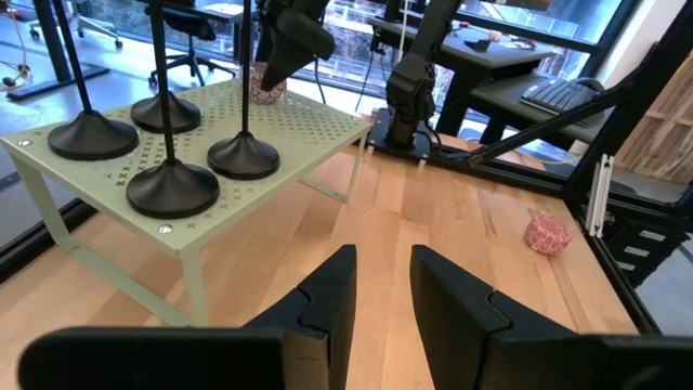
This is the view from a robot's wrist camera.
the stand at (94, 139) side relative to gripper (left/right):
left
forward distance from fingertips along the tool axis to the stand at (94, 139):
20.9 centimeters
